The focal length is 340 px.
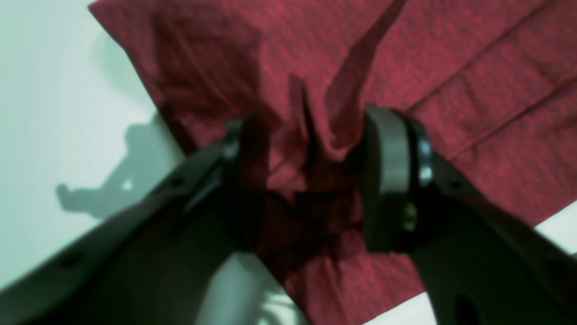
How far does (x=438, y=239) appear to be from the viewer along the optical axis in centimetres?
8.2

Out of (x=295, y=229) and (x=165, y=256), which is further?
(x=295, y=229)

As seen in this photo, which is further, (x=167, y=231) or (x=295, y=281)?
(x=295, y=281)

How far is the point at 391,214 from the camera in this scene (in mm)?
88

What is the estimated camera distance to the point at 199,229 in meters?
0.087

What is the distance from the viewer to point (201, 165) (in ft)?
0.307

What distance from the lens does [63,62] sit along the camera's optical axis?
16.1cm

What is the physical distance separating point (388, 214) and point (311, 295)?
0.094 metres

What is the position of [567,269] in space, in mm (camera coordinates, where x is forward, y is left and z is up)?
(52, -47, -18)

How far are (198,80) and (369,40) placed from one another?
0.074 metres

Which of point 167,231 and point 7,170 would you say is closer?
point 167,231

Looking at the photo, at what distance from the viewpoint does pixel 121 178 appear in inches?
6.73

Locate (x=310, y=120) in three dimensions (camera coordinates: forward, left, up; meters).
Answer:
(0.143, -0.010, 0.018)

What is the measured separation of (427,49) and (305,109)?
5.9cm

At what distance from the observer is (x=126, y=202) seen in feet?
0.569

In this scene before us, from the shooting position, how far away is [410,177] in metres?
0.086

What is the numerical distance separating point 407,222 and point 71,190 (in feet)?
0.528

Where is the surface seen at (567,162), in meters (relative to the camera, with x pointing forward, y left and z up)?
(0.142, -0.128, 0.000)

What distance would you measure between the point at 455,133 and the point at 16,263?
227mm

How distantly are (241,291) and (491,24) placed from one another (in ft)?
0.566

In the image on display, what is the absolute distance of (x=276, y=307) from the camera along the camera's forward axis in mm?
177
